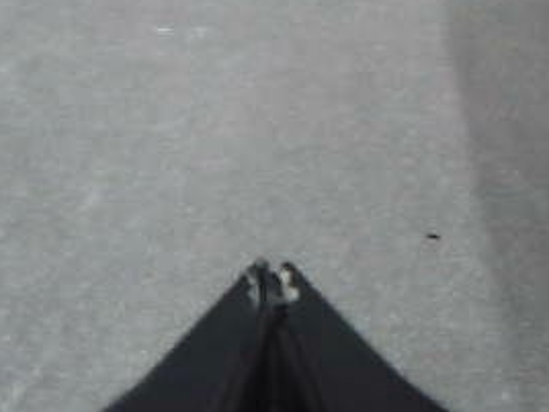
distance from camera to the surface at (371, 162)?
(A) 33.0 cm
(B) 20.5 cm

A

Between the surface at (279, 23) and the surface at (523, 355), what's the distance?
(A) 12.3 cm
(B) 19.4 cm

B

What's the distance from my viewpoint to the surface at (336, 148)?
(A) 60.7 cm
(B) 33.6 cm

B

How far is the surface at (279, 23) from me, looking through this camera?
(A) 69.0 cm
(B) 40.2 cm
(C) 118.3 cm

B

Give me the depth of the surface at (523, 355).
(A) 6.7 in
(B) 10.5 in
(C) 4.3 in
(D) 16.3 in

B

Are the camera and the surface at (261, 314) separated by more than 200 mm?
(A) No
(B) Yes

A

